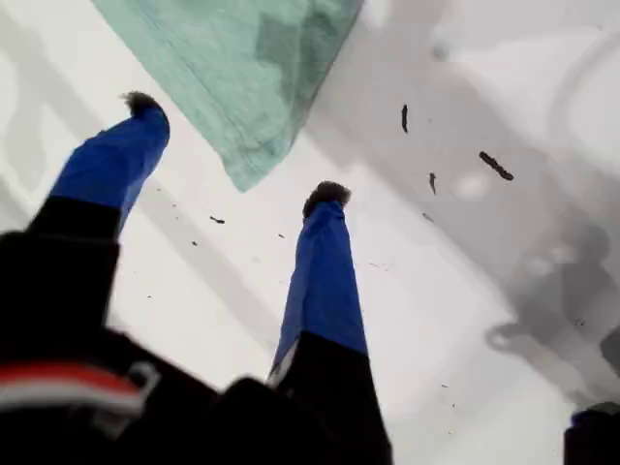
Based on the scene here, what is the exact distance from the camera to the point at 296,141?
204 mm

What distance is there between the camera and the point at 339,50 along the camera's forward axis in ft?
0.57

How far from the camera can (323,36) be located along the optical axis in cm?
17.4

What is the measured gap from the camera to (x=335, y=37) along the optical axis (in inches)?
6.74
